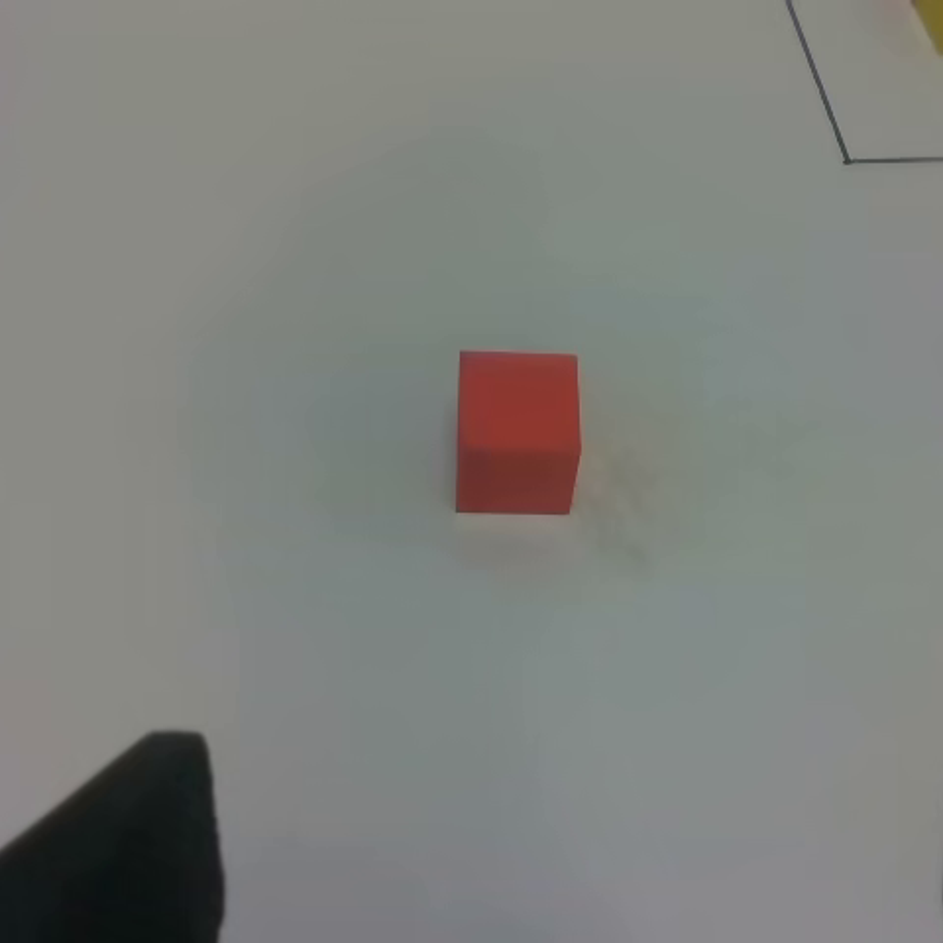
lateral correction for the red cube @ (515, 429) ... Left by 1.6 centimetres
